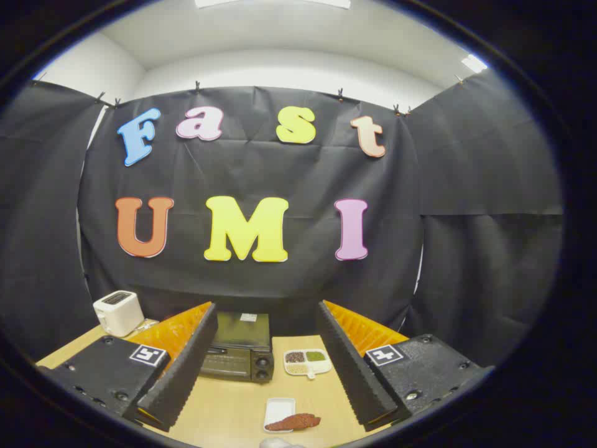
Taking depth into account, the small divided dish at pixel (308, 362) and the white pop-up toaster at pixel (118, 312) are 67.5 cm apart.
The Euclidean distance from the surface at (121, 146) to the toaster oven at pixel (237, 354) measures 110.6 cm.
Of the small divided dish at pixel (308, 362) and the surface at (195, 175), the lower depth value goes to the small divided dish at pixel (308, 362).
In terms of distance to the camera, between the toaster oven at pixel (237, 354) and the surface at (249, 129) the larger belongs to the surface at (249, 129).
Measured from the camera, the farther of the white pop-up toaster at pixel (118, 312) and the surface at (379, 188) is the surface at (379, 188).
